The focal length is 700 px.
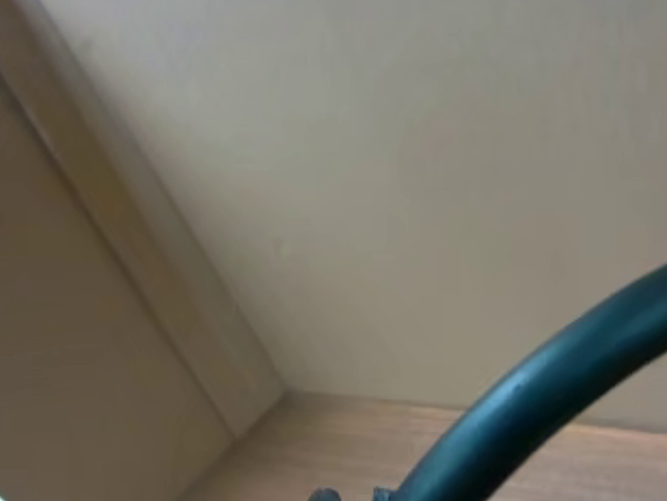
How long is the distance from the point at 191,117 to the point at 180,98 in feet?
0.081

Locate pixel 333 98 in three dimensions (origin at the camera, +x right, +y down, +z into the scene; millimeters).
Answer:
(1, -142, 658)

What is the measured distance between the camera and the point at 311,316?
0.903m

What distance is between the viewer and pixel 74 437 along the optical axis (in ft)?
2.843

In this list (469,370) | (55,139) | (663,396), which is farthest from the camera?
(55,139)

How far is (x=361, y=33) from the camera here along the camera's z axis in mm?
592

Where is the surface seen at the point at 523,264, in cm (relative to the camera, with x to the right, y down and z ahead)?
(17.2, 1.3, 62.4)

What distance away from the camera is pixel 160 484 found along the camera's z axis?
3.034ft

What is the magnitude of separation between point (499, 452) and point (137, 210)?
3.039 ft

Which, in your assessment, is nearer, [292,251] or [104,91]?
[292,251]

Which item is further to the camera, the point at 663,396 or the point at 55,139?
the point at 55,139

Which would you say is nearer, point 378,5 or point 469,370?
point 378,5

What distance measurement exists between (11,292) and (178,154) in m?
0.257

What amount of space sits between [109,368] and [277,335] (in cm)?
22.7

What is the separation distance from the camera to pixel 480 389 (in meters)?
0.767

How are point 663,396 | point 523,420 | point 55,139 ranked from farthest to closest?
1. point 55,139
2. point 663,396
3. point 523,420

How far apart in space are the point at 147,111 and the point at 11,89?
16.6cm

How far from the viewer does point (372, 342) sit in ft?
2.784

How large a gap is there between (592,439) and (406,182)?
1.004 feet

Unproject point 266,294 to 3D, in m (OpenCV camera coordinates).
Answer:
(-0.088, 0.060, 0.943)

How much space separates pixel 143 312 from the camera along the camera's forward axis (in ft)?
3.062

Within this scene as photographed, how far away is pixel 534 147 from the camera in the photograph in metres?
0.545

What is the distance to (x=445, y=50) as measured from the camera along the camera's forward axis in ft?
1.797
